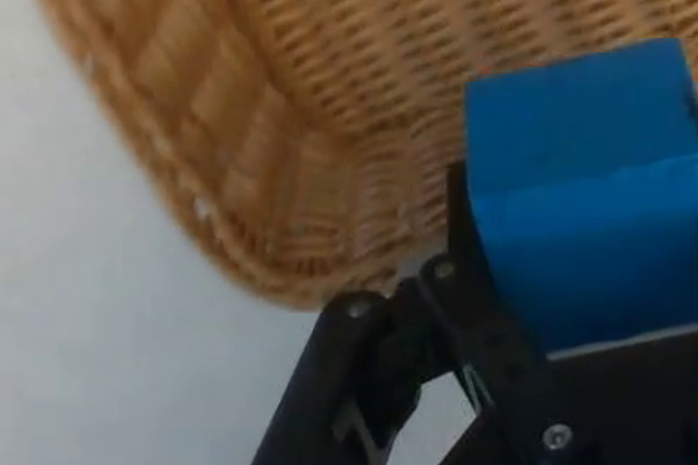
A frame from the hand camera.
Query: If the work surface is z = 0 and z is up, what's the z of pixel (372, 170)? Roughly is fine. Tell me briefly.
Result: Measured up from the work surface, pixel (372, 170) is at 1 in.
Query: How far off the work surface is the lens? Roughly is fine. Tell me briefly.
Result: The camera is 14 in above the work surface.
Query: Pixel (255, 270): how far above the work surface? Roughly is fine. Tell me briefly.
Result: Relative to the work surface, the height of pixel (255, 270) is 3 in.
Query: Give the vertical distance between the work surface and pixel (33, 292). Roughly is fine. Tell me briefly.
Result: Relative to the work surface, the height of pixel (33, 292) is 0 in.
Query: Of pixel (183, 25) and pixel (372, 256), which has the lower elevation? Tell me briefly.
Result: The one that's lower is pixel (183, 25).
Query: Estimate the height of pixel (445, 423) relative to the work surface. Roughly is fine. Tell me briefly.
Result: Relative to the work surface, the height of pixel (445, 423) is 0 in.
